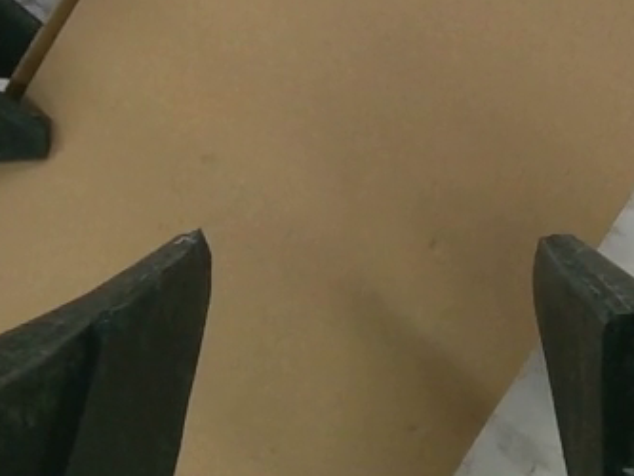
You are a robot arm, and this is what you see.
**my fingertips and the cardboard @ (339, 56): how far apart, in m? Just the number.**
0.087

